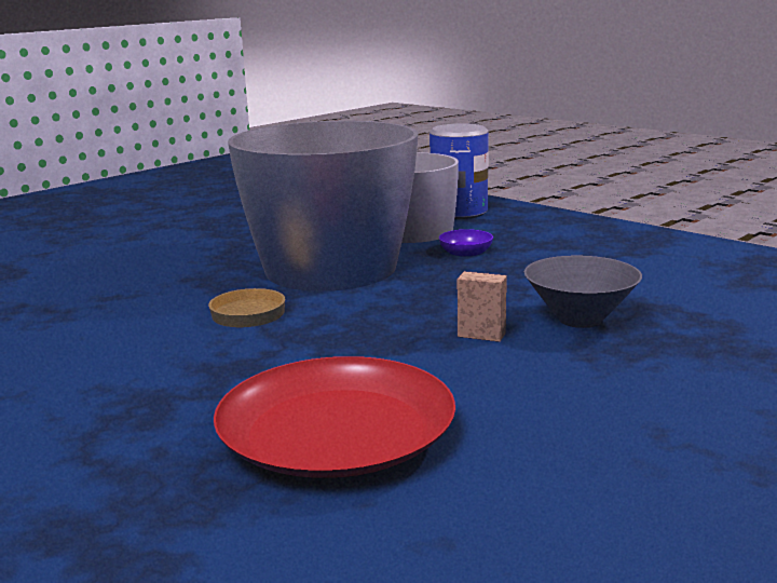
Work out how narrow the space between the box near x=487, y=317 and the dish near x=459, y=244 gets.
~199 millimeters.

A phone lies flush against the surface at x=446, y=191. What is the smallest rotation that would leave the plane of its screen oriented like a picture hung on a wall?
~4°.

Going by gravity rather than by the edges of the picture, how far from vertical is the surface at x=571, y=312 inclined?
~37°.

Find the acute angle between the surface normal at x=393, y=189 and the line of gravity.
~80°.

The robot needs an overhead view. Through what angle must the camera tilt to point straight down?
~70°.

